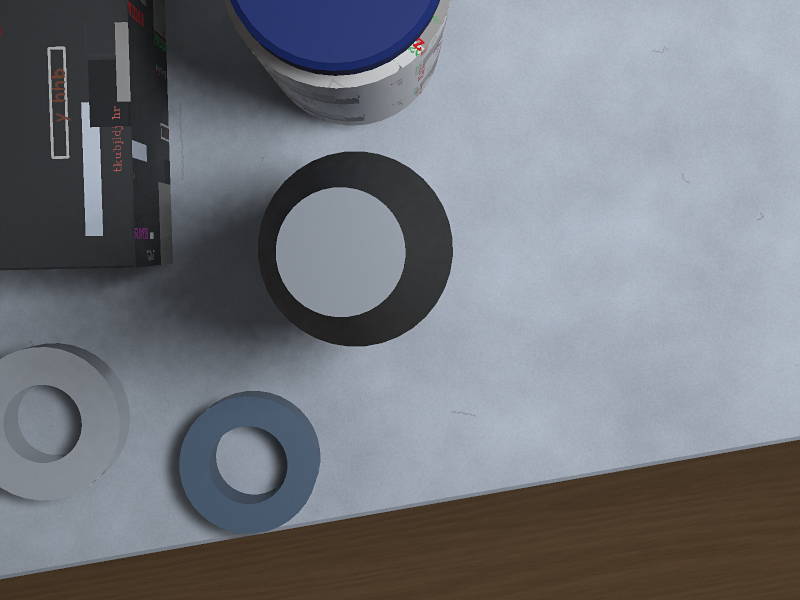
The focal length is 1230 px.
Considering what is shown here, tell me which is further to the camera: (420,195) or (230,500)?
(230,500)

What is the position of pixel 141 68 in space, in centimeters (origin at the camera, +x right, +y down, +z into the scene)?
(-9.7, -8.7, 45.9)

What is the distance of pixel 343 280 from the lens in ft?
0.930

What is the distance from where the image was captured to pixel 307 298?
0.284 metres

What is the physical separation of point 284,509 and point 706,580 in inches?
37.09

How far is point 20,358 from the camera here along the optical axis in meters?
0.497

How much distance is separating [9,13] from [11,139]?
1.76 inches

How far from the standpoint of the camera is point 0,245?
44.0 centimetres

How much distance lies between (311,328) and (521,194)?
17.1 centimetres

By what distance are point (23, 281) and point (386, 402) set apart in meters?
0.161

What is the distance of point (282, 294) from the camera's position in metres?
0.363

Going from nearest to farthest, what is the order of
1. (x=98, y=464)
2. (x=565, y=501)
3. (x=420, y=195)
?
(x=420, y=195), (x=98, y=464), (x=565, y=501)

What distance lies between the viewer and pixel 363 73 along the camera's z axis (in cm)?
37.8

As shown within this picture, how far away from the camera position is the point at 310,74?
37.8 cm

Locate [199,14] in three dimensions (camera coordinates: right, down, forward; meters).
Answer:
(-0.083, -0.119, 0.509)

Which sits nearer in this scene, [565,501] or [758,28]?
[758,28]

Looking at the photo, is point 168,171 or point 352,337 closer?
point 352,337

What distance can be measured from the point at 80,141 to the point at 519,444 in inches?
8.57

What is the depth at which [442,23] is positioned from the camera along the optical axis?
386mm

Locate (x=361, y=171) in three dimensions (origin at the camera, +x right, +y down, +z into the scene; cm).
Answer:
(-1.1, -3.7, 35.5)

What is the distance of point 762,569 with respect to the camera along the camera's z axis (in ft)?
4.372

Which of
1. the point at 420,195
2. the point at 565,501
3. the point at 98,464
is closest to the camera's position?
the point at 420,195

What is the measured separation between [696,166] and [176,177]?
217 millimetres
